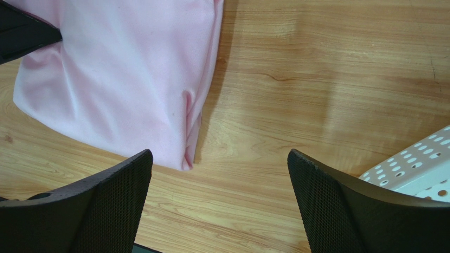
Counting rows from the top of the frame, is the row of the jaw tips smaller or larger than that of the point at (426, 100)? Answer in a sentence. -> The row number is larger for the jaw tips.
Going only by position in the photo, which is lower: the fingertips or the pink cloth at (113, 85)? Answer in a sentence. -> The fingertips are lower in the photo.
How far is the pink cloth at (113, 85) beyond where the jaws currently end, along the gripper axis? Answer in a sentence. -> Ignoring sideways offset, the pink cloth at (113, 85) is ahead of the fingertips along the tool axis by 13 centimetres.
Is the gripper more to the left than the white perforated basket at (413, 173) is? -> Yes.
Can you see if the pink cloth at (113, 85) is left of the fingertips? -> Yes.
